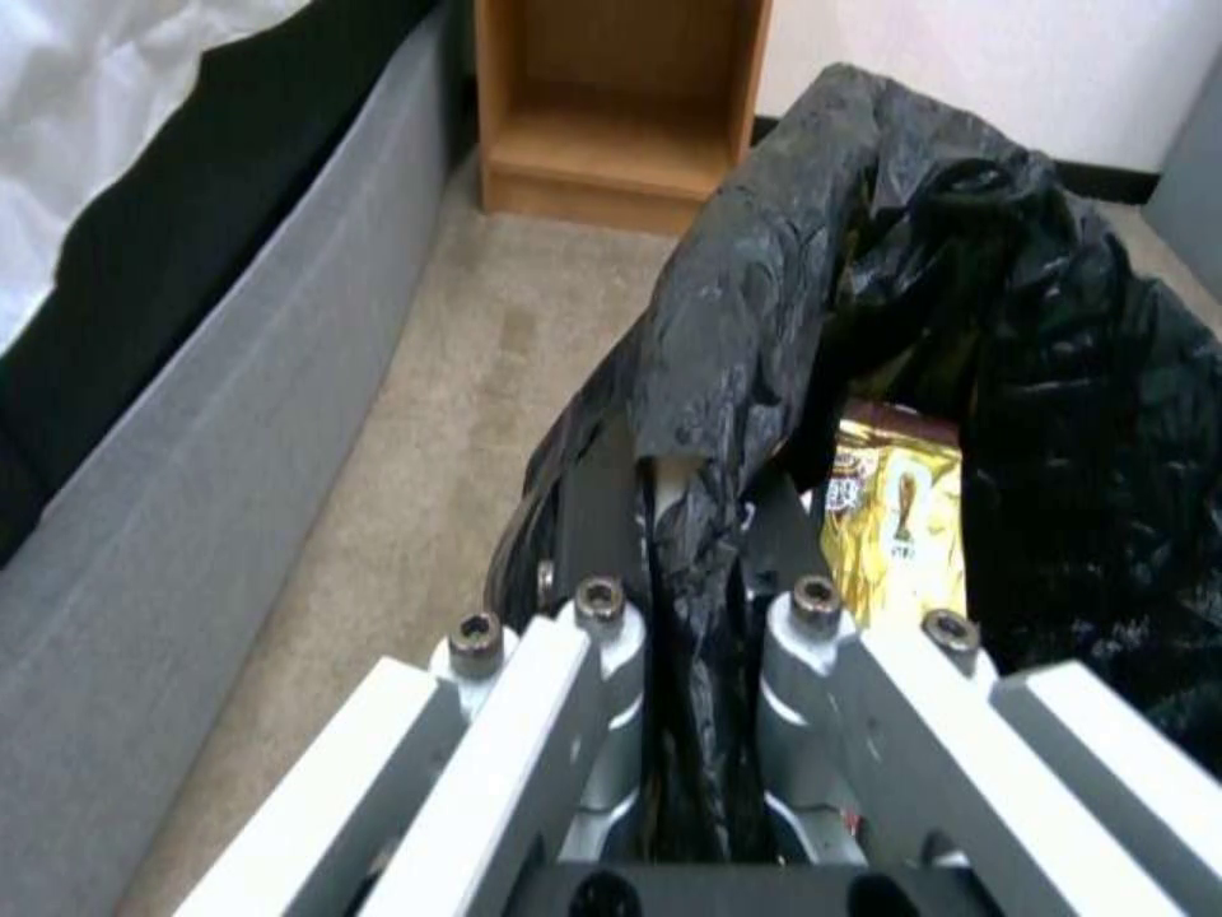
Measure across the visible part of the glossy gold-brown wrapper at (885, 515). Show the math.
Real size: about 4.6 cm
Edges: (825, 518), (959, 513)
Size in the image = sqrt((959 - 825)^2 + (518 - 513)^2) = 134 px
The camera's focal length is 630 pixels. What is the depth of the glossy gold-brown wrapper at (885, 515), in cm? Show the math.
Distance = focal length * real size / size in the image = 630 * 4.6 / 134 = 21.6 cm
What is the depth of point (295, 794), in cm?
6.7
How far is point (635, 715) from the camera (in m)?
0.092
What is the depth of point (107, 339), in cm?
38.0
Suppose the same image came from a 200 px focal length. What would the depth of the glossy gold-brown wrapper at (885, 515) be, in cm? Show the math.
Distance = focal length * real size / size in the image = 200 * 4.6 / 134 = 6.9 cm
